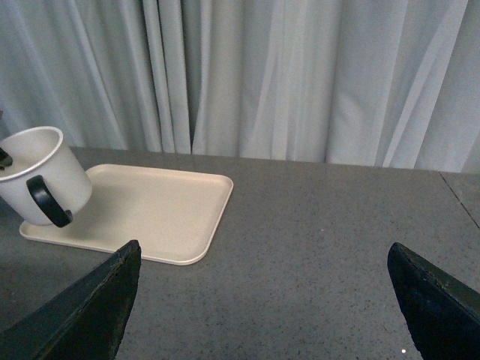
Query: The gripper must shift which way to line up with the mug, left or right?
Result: left
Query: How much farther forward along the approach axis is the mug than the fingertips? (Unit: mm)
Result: 203
